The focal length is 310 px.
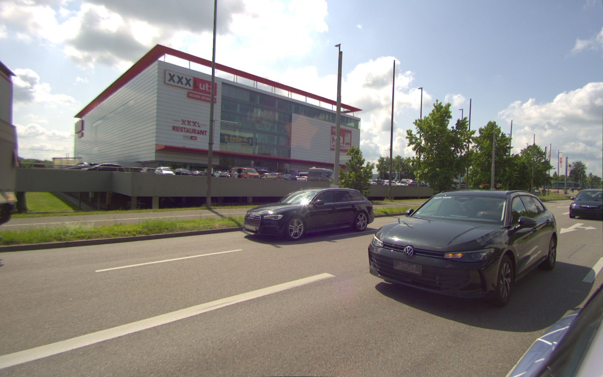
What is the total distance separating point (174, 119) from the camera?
71.1 metres

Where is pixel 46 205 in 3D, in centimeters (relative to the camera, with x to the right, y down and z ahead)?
(-2417, 189, 3003)

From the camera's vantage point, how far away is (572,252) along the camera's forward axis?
7302 millimetres

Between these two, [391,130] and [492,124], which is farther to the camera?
[492,124]

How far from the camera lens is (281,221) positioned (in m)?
8.50

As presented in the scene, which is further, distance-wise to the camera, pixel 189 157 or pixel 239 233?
pixel 189 157

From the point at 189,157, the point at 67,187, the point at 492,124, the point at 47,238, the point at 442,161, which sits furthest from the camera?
the point at 189,157

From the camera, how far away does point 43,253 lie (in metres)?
6.87

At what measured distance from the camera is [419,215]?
17.9 ft

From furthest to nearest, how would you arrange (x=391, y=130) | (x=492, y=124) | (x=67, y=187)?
(x=492, y=124), (x=391, y=130), (x=67, y=187)

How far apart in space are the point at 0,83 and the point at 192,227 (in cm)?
549

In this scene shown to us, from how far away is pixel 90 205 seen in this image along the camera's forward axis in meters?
31.8

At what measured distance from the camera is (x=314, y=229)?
30.4ft

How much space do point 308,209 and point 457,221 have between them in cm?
504

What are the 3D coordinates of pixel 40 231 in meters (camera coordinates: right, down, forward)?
(-6.39, 1.11, 7.73)

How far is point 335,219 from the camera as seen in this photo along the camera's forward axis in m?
9.67

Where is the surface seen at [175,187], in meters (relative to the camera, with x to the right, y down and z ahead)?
(-7.43, 0.12, 18.99)

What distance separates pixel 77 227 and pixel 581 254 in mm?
12588

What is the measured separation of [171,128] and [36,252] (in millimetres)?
69233

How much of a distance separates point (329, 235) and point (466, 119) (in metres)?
28.5

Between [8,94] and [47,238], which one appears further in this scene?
[47,238]

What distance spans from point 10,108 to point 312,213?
728 cm

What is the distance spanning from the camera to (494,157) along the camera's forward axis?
135 feet
